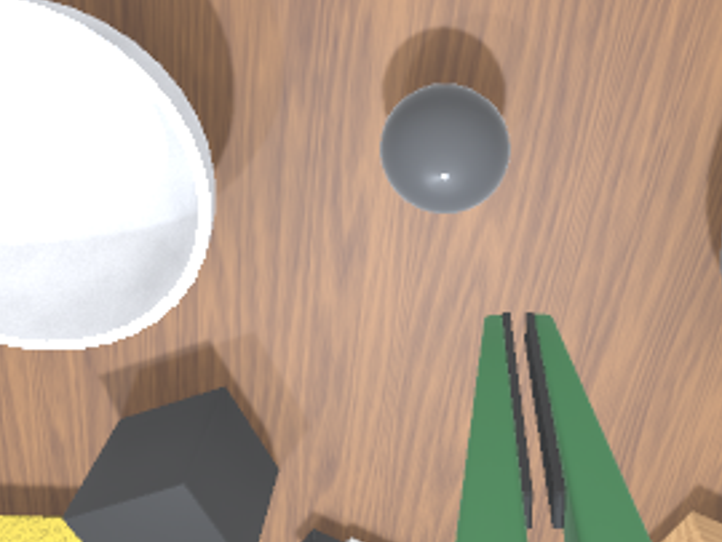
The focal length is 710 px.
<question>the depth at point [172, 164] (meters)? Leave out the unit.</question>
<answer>0.213</answer>
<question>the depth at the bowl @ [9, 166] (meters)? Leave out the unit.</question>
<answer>0.222</answer>
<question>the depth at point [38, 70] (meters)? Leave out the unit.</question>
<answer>0.205</answer>
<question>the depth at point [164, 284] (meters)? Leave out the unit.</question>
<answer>0.207</answer>
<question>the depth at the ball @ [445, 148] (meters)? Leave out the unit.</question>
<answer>0.171</answer>
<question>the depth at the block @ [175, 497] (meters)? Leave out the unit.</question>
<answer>0.233</answer>
